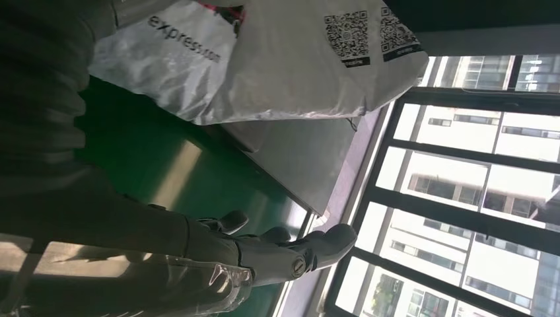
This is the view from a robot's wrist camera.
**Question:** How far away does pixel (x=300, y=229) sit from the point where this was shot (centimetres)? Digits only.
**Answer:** 68.1

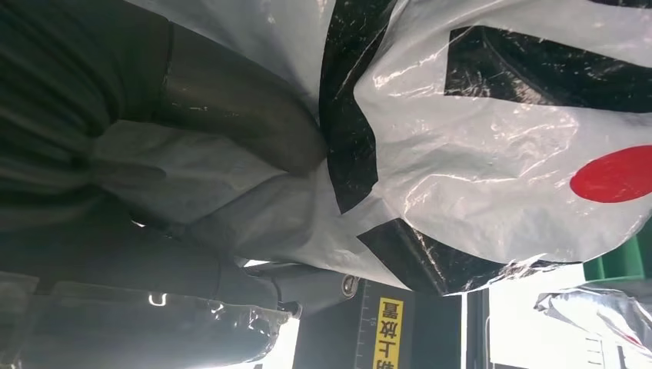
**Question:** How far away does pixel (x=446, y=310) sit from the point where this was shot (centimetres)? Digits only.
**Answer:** 28.0

